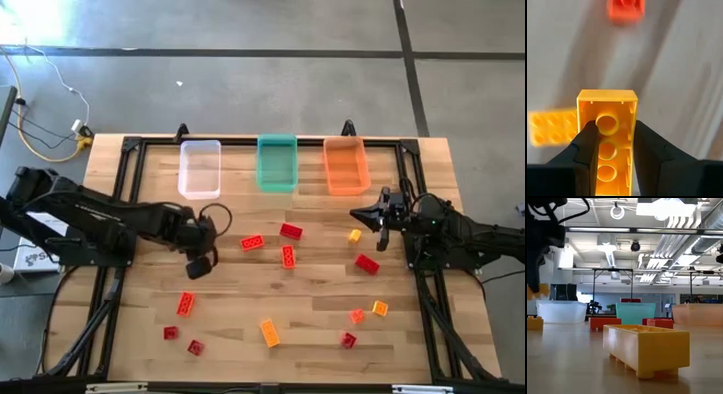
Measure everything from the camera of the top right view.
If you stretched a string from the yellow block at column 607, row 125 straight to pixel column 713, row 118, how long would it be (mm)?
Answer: 148 millimetres
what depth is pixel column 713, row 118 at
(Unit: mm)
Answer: 202 millimetres
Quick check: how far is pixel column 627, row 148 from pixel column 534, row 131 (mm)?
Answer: 100 millimetres
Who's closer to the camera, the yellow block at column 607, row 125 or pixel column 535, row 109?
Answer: the yellow block at column 607, row 125
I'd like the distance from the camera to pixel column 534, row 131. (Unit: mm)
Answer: 153 millimetres
